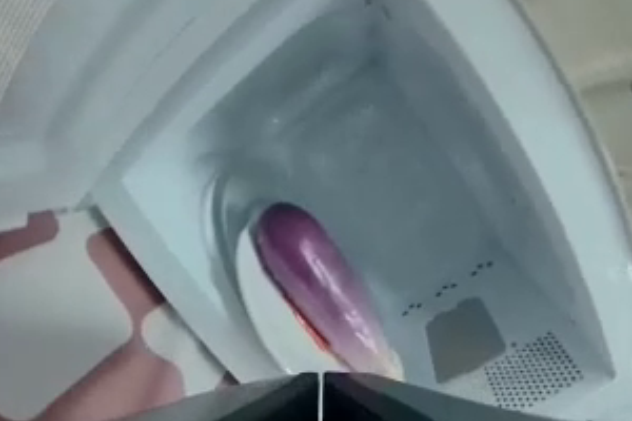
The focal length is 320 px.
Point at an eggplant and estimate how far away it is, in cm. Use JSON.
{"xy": [308, 270], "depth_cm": 20.5}
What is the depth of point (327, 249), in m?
0.213
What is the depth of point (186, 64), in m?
0.129
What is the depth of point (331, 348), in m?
0.226
